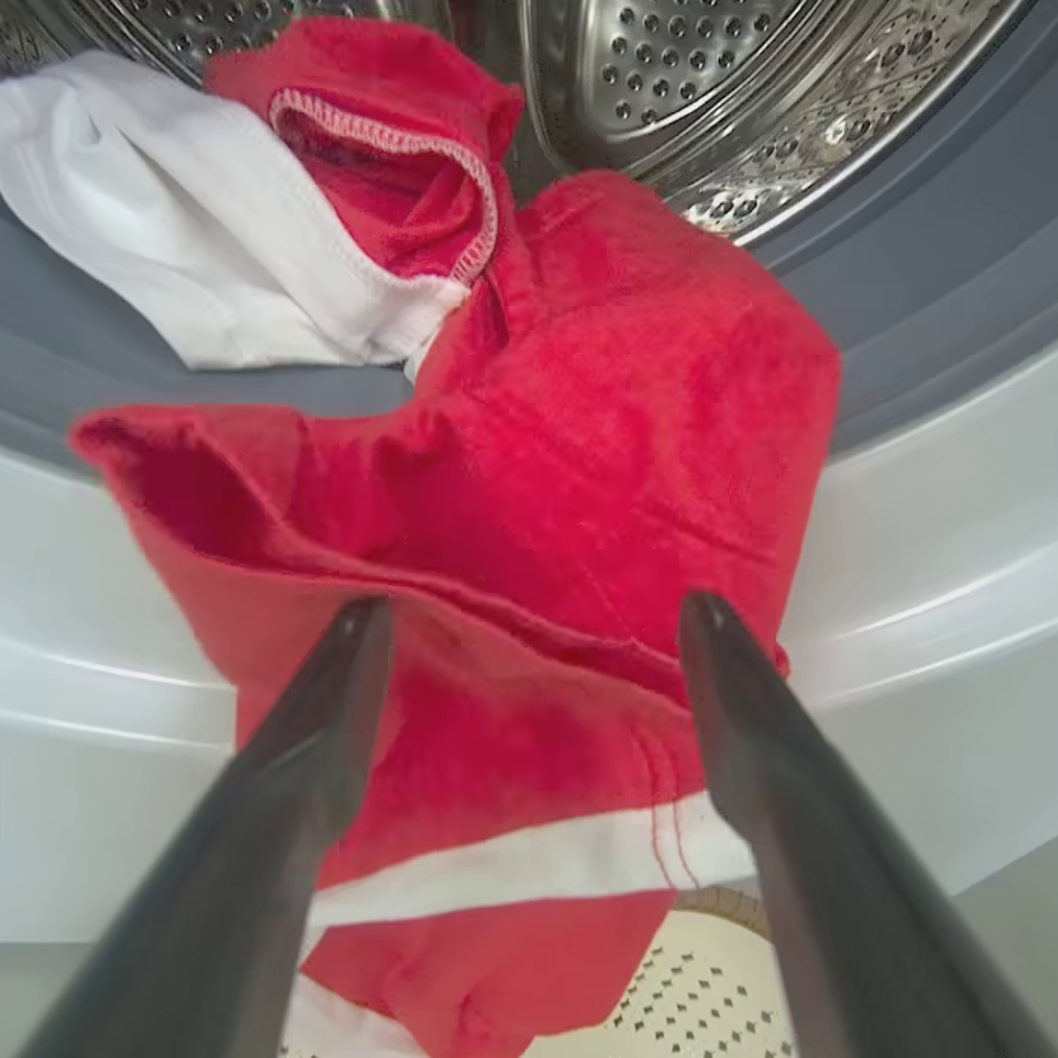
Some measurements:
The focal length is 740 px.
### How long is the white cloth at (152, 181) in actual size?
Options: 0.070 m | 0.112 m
0.112 m

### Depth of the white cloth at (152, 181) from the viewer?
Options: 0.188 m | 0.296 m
0.188 m

